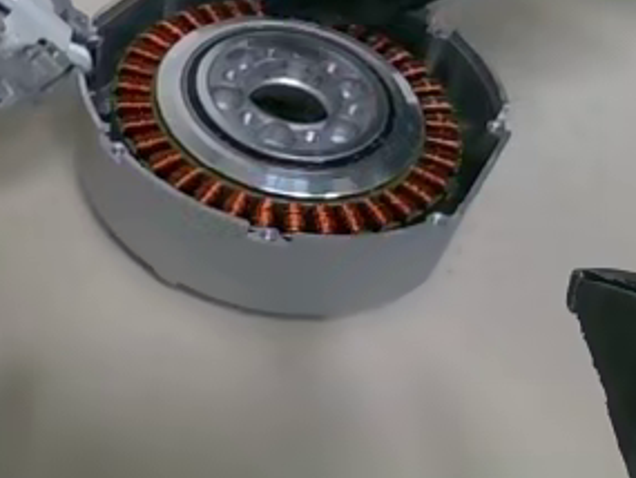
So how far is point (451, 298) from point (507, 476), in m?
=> about 0.037 metres
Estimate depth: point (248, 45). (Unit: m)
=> about 0.177 metres
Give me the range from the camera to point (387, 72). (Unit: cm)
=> about 18.2 centimetres
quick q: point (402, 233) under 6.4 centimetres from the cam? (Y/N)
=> N
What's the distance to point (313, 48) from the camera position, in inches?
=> about 7.1 inches
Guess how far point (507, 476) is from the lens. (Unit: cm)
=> about 15.9 centimetres
